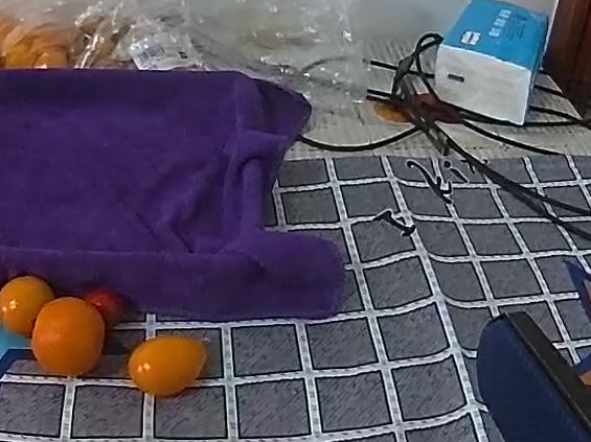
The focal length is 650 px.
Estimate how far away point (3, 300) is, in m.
0.339
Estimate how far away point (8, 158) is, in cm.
47.3
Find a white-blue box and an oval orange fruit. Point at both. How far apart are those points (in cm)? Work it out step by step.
White-blue box: at (491, 52), depth ≈ 51.5 cm
Oval orange fruit: at (66, 340), depth ≈ 31.2 cm
Gap in the image plane ≈ 36.1 cm
Depth gap = 51.5 − 31.2 = 20.3 cm
Straight-line distance = √(gap in the image plane² + depth gap²) = √(36.1² + 20.3²) = 41.4 cm
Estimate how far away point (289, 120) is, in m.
0.515
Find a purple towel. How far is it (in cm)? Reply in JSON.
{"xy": [118, 179], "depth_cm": 45.7}
